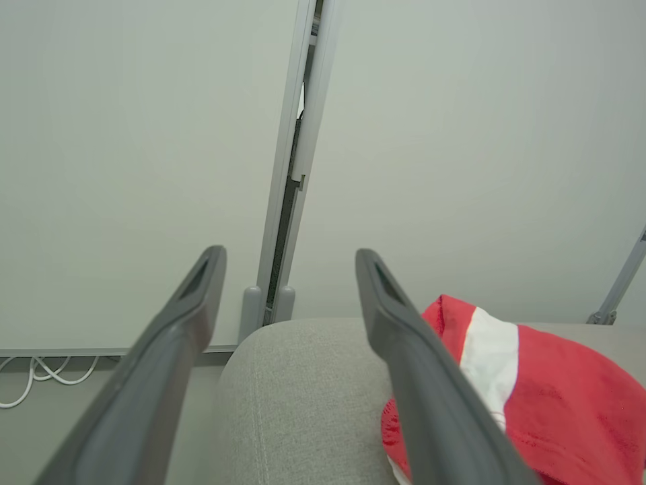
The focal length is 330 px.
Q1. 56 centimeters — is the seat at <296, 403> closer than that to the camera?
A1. yes

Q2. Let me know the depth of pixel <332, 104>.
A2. 62.3 centimeters

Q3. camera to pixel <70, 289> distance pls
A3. 59.4 centimeters

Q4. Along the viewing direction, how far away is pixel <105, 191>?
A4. 55.0 centimeters

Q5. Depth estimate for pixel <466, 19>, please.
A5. 62.8 centimeters

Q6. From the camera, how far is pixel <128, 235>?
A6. 59.2 centimeters

